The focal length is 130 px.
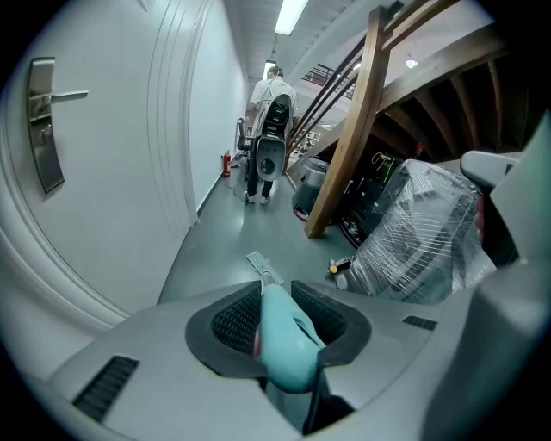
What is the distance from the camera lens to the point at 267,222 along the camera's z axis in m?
1.667

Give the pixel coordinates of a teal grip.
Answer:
[283,332]

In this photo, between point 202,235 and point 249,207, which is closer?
point 202,235

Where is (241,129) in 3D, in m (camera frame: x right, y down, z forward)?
(-1.029, -2.709, 3.406)

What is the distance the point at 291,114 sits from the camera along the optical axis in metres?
1.218

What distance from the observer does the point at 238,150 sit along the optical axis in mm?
3832

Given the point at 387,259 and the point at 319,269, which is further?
the point at 319,269

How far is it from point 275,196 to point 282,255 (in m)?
1.285

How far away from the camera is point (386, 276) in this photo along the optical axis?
65.3 cm

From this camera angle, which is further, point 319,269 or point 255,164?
point 255,164

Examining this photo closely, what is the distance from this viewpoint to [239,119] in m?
3.252

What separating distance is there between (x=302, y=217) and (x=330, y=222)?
17.57 inches

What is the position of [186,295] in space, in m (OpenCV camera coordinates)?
(-0.663, 0.564, 0.774)

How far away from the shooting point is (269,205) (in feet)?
6.668

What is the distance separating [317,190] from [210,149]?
1553 mm

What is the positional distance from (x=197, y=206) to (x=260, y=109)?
4.444 feet

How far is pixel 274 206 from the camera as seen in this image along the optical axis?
6.666 ft

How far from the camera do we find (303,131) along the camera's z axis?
2.120 meters
